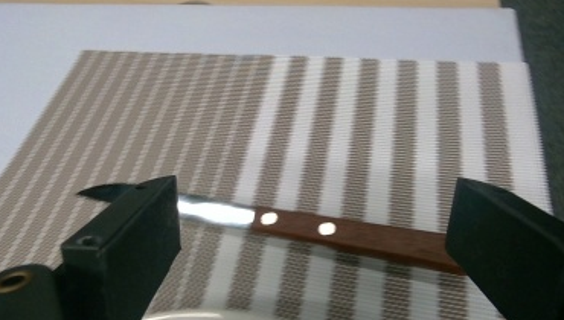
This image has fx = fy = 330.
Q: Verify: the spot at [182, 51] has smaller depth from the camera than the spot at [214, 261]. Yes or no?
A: No
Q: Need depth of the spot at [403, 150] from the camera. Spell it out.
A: Seventeen centimetres
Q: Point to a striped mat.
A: [384, 122]
